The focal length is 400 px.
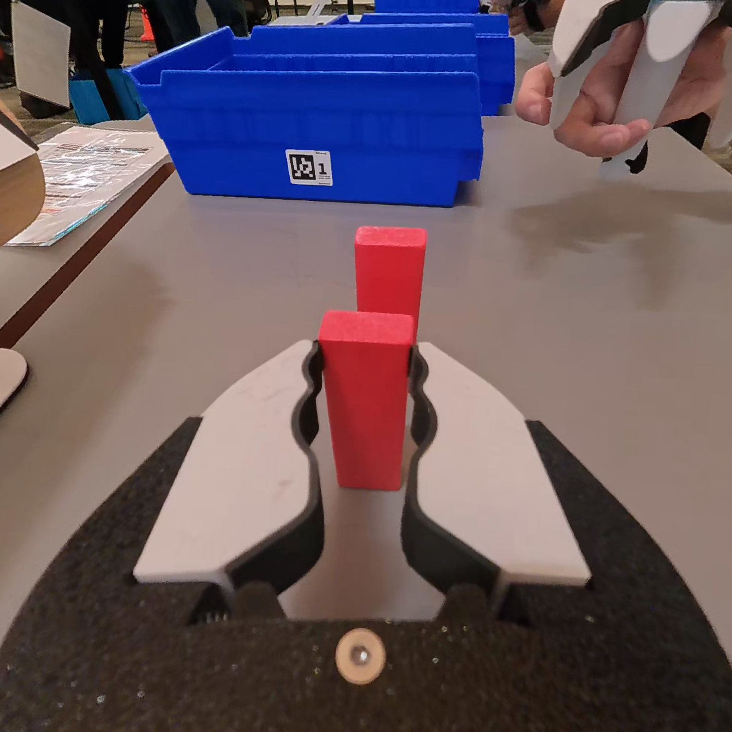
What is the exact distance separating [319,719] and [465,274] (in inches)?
11.61

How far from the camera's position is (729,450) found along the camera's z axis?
0.648 ft

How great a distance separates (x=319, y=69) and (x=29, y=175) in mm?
389

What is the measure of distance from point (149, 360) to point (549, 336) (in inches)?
9.96

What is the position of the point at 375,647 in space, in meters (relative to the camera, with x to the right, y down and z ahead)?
(0.001, 0.036, 0.049)

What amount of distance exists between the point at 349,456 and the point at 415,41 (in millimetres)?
486

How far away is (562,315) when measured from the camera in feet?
0.890

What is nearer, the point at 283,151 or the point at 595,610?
the point at 595,610

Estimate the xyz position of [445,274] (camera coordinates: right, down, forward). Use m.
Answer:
(0.060, -0.068, 0.308)

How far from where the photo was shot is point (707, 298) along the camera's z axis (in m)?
0.279

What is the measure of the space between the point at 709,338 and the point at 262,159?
37.0 centimetres

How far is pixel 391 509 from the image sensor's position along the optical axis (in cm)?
18.0

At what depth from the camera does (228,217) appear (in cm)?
37.7

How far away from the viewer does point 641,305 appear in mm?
275

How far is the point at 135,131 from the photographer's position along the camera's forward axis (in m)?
0.544

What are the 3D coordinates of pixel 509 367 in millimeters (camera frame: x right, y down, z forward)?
(85, 2, 239)

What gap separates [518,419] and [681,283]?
11.18 inches

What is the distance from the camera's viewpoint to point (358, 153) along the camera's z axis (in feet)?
1.156

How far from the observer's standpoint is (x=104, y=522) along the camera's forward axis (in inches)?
2.68
